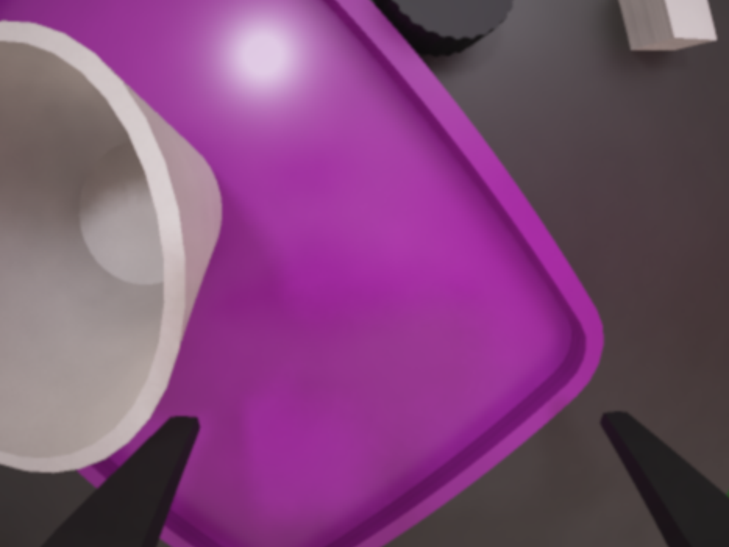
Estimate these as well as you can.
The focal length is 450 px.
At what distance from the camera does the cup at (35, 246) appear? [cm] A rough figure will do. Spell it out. ten centimetres
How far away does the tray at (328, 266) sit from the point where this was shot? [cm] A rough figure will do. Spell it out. fifteen centimetres
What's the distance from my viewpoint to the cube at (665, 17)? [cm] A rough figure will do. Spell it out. twelve centimetres
